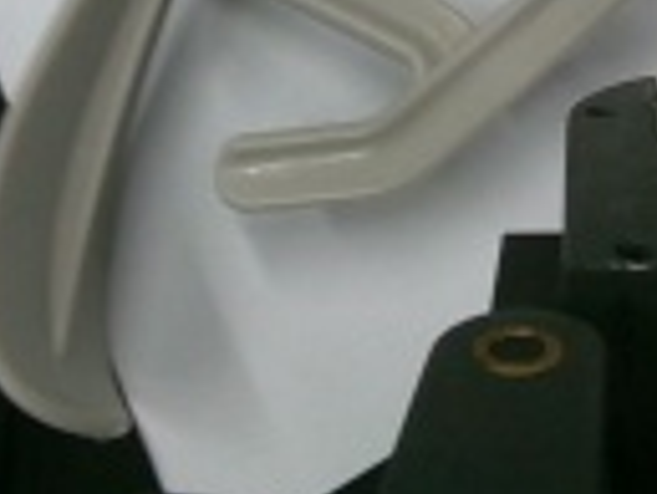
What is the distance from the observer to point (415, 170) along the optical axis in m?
0.144

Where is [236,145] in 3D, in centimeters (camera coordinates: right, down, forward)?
(-1.1, -1.4, 15.5)

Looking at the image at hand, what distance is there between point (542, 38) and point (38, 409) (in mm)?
76

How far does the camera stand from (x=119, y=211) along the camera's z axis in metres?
0.175

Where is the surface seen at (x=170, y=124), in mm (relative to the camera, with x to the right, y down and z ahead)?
(-22, -19, 175)

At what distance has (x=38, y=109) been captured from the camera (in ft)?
0.512

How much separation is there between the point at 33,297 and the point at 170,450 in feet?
0.093

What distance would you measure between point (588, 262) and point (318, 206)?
0.077 m

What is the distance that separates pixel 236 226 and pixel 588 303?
0.096 metres

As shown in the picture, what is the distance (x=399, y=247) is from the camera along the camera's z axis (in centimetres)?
15.9

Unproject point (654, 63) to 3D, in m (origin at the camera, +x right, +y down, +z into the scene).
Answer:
(0.046, -0.026, 0.151)

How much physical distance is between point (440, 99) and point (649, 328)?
0.237 ft

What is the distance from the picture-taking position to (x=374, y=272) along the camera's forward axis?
0.160m

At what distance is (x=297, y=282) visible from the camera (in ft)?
0.535

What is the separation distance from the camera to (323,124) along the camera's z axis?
16.6 cm

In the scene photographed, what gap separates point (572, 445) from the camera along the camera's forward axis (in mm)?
63

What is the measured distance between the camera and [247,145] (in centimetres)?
15.4
